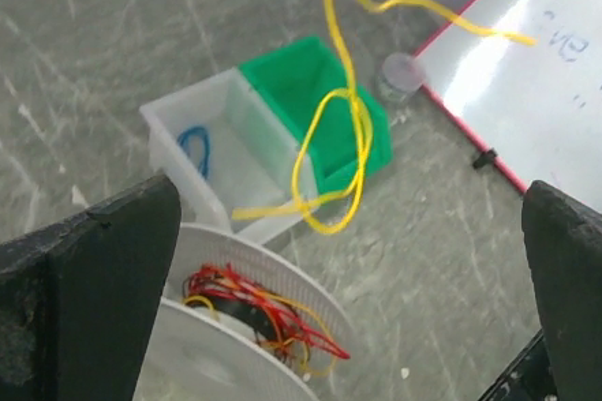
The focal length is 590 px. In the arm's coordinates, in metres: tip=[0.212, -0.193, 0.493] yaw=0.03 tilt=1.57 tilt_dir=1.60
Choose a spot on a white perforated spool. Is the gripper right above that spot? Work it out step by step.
White perforated spool: pixel (206, 352)
Going straight down, the gripper lands: below the image
Offset right in the image ≈ 0.004 m
Offset up in the image ≈ 0.061 m
Image right, in the arm's axes = (cos(yaw), sin(yaw)) = (cos(0.03), sin(0.03)) = (1.000, 0.030)
Image up, in the arm's axes = (-sin(yaw), cos(yaw)) = (-0.030, 1.000)
Move = offset right × image right + offset up × image up = 0.004 × (1.000, 0.030) + 0.061 × (-0.030, 1.000) = (0.002, 0.061) m
New position = tip + move = (0.212, -0.193) + (0.002, 0.061) = (0.214, -0.132) m
Length of the move = √(0.002² + 0.061²) = 0.061 m
Lined up (within 0.02 m)? 0.061 ≥ 0.02, so no
